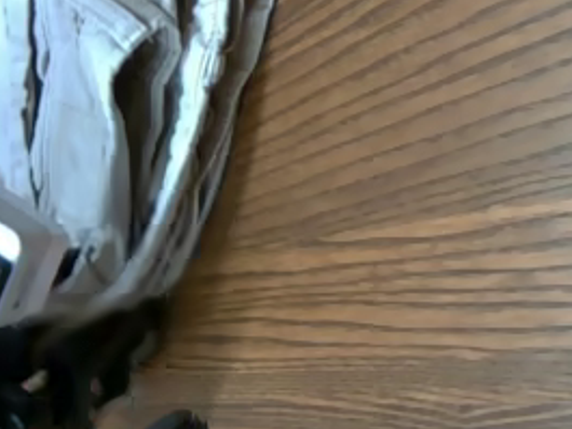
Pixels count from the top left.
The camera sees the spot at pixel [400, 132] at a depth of 273 millimeters.
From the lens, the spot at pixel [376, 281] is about 289 millimeters away.
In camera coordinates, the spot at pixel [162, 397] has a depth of 401 millimeters.
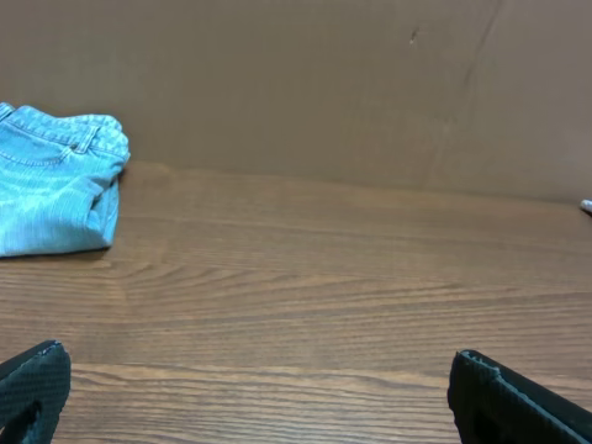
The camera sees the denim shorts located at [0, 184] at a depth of 409 millimeters.
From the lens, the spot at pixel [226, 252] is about 422 millimeters away.
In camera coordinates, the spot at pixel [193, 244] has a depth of 422 millimeters.
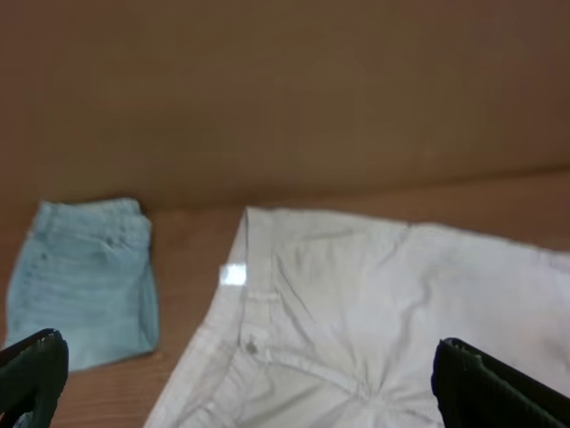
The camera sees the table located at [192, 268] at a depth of 630 millimeters.
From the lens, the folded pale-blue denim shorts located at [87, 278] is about 585 millimeters away.
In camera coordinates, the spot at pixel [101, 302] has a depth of 569 millimeters.
